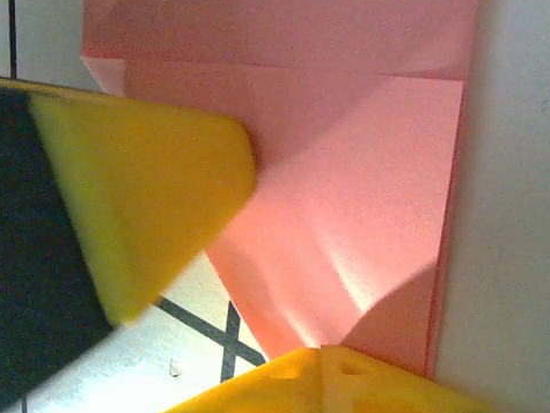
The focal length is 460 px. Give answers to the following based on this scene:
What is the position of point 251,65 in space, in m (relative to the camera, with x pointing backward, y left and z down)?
(-0.092, 0.004, -0.028)

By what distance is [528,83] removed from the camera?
0.205 ft

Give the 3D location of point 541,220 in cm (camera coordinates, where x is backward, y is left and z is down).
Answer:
(-6.5, -3.9, 0.2)

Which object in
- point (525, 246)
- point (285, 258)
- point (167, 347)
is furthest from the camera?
point (167, 347)

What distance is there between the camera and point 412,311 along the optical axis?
0.259ft

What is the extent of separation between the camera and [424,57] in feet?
0.233

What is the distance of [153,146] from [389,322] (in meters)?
0.051

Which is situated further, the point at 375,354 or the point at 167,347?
the point at 167,347

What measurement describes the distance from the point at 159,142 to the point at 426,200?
44 mm

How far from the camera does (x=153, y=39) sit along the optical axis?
10.8cm

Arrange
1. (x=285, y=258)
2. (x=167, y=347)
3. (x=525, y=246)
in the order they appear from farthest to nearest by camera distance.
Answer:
(x=167, y=347) > (x=285, y=258) > (x=525, y=246)

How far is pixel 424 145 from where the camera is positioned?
73 mm

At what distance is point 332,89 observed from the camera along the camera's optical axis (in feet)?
0.268

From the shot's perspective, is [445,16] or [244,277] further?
[244,277]

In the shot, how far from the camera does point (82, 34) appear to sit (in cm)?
12.4

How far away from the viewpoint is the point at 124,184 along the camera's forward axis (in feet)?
0.218

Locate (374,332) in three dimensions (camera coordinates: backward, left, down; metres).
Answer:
(-0.084, -0.019, 0.024)

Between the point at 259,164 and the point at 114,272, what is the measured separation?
0.125 ft

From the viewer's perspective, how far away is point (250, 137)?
9.4cm

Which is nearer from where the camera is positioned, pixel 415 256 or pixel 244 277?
pixel 415 256

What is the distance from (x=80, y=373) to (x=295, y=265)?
10.4cm

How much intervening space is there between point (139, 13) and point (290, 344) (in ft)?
0.274

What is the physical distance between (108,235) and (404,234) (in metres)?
0.047
